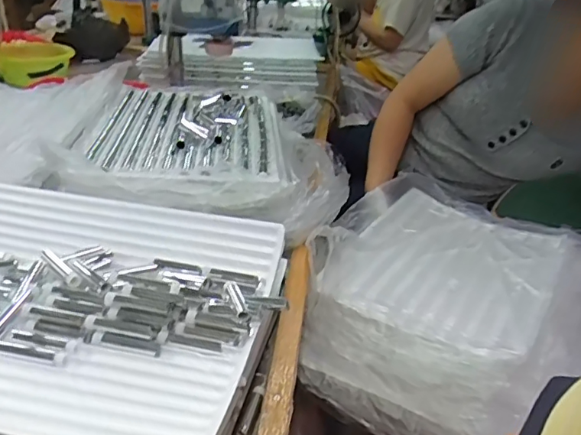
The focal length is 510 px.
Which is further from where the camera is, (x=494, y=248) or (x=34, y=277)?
(x=494, y=248)

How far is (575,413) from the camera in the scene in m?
0.22

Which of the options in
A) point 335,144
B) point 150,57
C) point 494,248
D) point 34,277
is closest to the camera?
point 34,277

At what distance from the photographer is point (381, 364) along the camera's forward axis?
687 millimetres

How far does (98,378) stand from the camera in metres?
0.44

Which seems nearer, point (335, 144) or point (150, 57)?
point (335, 144)

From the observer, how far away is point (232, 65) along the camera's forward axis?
1507 mm

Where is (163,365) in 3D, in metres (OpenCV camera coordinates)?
(-0.114, 0.133, 0.462)

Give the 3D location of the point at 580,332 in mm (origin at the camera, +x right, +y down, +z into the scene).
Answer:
(430, 171, 764)

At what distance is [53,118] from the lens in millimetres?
1038

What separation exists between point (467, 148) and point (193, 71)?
853 mm

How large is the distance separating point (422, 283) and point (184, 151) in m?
0.43

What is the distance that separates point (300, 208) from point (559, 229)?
52.4cm

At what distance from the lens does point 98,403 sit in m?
0.41

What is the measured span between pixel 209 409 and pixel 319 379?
0.34 metres

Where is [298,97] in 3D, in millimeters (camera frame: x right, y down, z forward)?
(22, -324, 1391)

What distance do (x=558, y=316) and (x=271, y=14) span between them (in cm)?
172.5

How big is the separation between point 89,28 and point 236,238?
136.5cm

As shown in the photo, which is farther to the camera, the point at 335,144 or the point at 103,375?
the point at 335,144

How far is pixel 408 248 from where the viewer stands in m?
0.89

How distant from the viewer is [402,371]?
0.67 meters

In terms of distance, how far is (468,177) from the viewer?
43.90 inches

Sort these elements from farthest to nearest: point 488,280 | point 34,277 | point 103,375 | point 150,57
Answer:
point 150,57 > point 488,280 > point 34,277 > point 103,375
